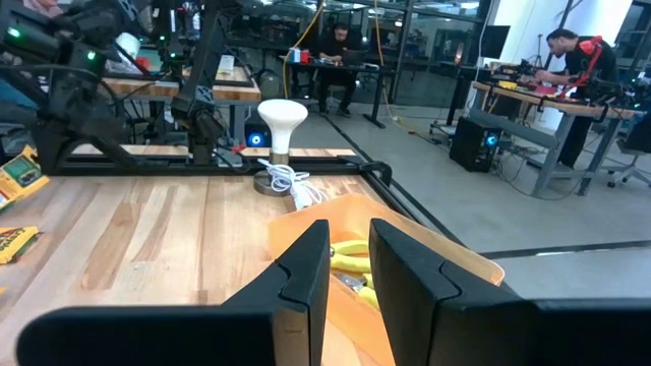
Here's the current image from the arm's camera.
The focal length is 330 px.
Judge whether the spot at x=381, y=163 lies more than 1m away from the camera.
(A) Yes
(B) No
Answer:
(B) No
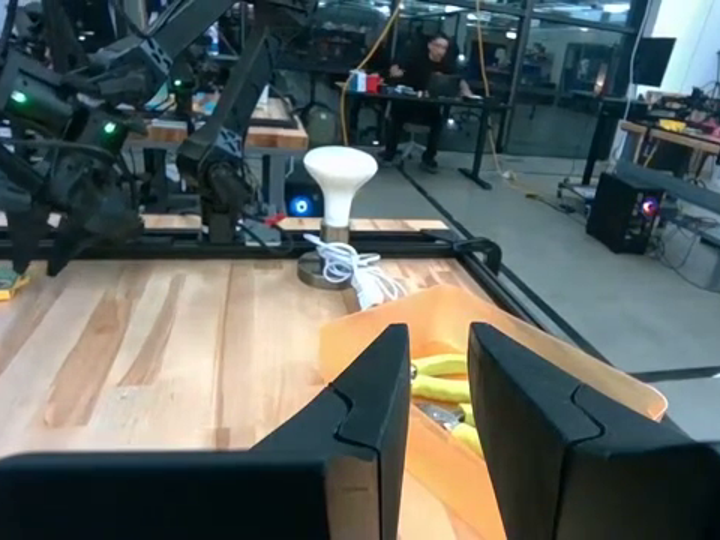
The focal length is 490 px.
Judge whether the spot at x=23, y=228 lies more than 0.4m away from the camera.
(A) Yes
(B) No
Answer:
(A) Yes
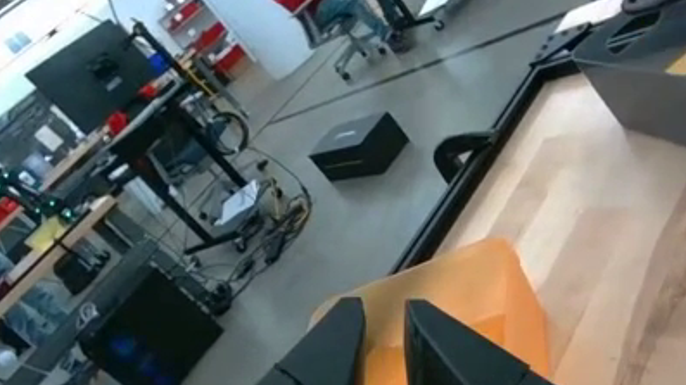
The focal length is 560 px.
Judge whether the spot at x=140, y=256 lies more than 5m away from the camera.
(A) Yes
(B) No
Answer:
(B) No
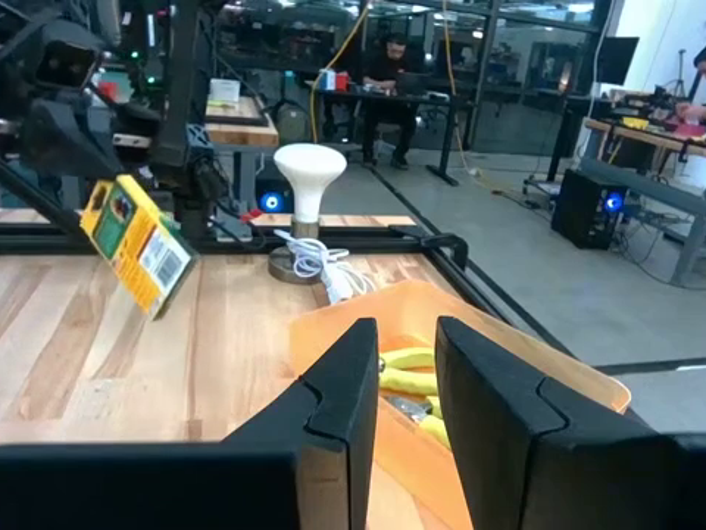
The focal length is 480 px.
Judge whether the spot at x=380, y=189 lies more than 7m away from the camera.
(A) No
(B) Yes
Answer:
(A) No
